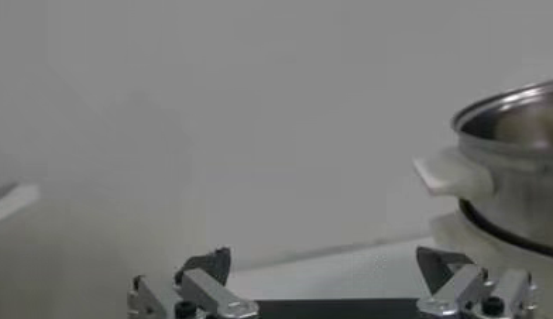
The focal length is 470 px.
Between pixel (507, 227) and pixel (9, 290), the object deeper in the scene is pixel (9, 290).
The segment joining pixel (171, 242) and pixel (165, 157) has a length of 137 mm.
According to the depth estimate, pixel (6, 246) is 780 mm from the camera.
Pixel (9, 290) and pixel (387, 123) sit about 677 mm from each other.
